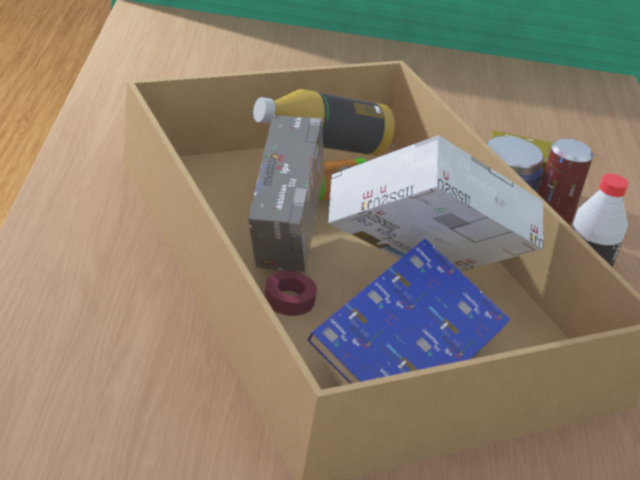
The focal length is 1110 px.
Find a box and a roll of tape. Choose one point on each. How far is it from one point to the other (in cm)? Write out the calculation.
Box: pixel (437, 205), depth ≈ 116.9 cm
Roll of tape: pixel (290, 301), depth ≈ 124.4 cm
Offset across the image ≈ 18.9 cm
Depth offset = 124.4 - 116.9 = 7.5 cm
Total distance = √(offset across the image² + depth offset²) = √(18.9² + 7.5²) = 20.3 cm
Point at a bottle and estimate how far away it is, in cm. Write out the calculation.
Location: (337, 119)
Edges: (254, 107), (393, 133)
Span in the image = √((393 - 254)² + (133 - 107)²) = 141 px
Physical span ≈ 18.7 cm
Depth = focal length × physical span / span in the image = 1110 × 18.7 / 141 = 147.2 cm
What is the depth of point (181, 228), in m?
1.279
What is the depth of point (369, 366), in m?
1.130
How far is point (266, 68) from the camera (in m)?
1.761
